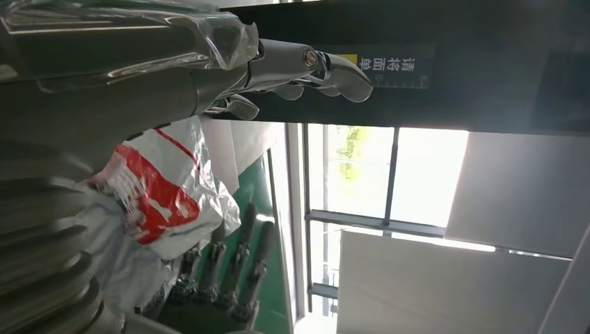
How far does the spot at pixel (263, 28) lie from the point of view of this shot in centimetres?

34.8

